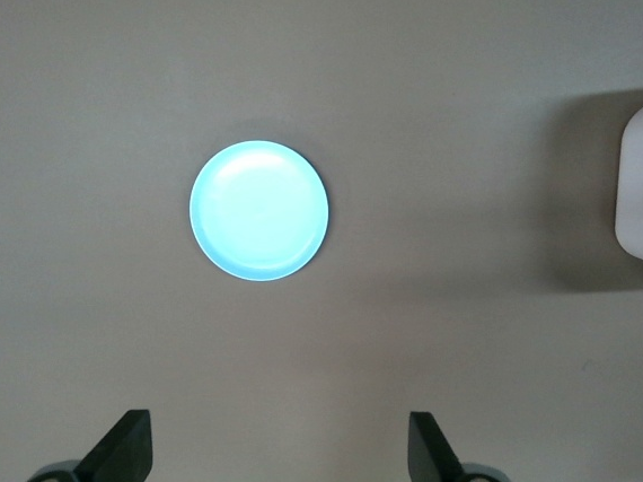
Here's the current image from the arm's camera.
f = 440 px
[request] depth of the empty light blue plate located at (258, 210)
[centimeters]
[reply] 58.9 centimeters
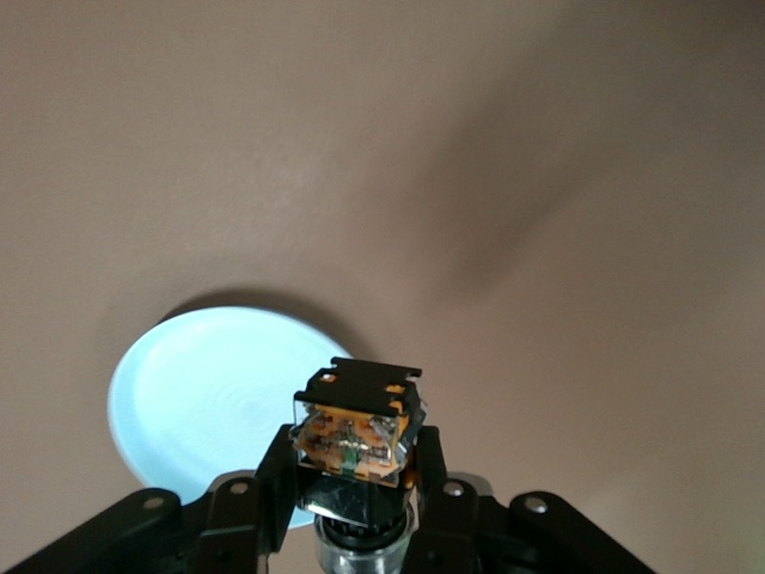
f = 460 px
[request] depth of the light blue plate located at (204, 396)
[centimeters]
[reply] 31.5 centimeters
